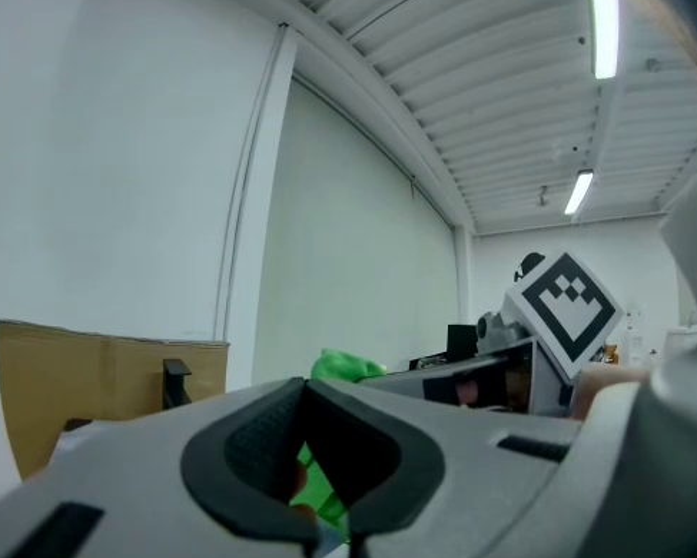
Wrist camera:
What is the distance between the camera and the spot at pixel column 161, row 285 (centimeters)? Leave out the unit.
42.7
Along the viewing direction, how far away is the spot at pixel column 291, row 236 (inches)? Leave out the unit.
40.0
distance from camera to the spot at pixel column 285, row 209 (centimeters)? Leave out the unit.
99.9
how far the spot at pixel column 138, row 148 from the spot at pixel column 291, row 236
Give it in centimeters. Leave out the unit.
73.2
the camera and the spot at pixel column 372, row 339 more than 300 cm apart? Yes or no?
no
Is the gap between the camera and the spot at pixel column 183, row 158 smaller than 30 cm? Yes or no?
no
